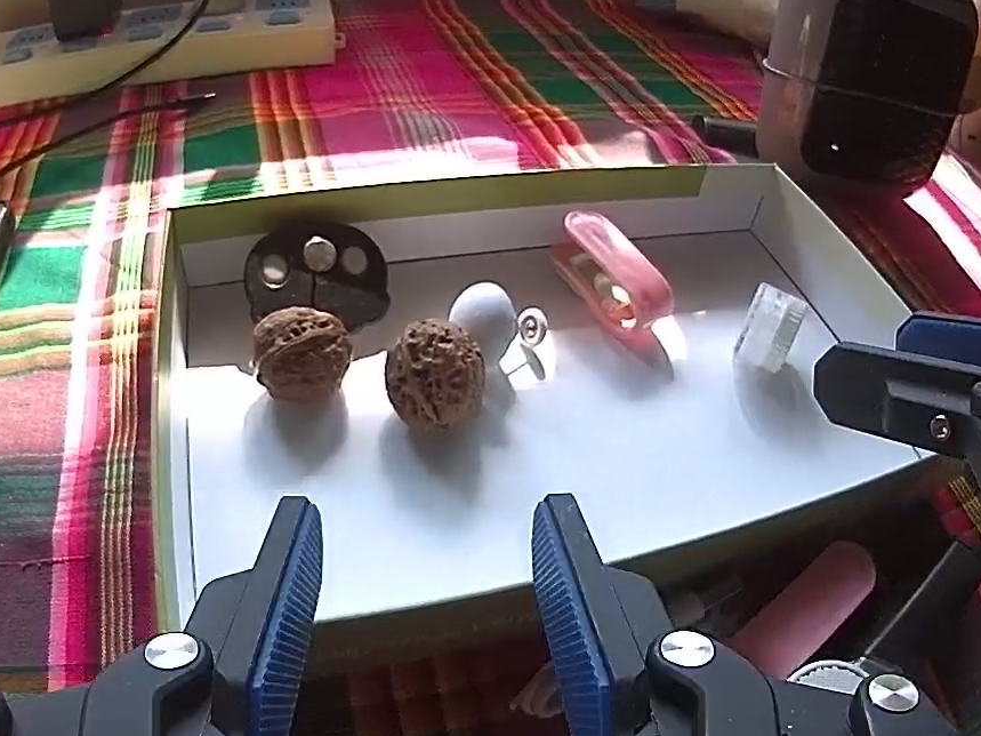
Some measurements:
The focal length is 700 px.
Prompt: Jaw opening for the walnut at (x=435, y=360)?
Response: 2.7 centimeters

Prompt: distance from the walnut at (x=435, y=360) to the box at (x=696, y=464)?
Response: 8.7 centimeters

